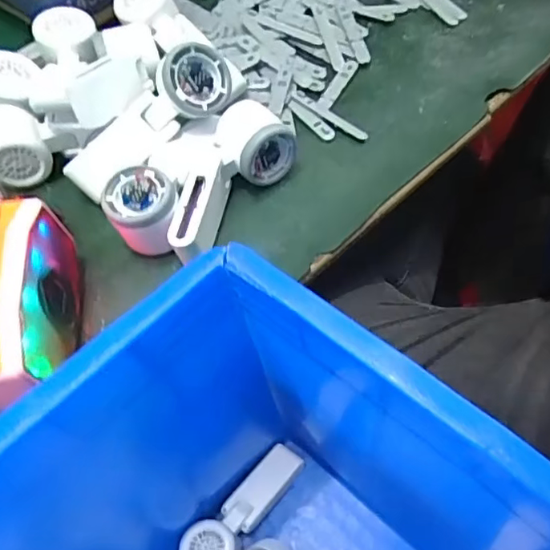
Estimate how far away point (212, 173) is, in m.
0.439
